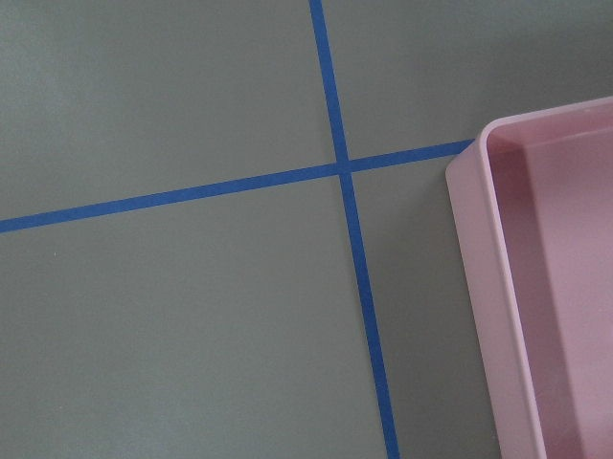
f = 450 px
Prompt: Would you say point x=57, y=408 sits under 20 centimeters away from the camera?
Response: No.

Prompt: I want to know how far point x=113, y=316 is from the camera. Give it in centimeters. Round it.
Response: 37

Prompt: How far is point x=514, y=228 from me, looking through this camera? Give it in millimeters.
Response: 361

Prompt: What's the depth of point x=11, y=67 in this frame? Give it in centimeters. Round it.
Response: 37

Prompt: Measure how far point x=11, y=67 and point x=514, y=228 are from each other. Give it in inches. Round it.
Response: 17

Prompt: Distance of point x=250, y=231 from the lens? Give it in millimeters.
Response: 368

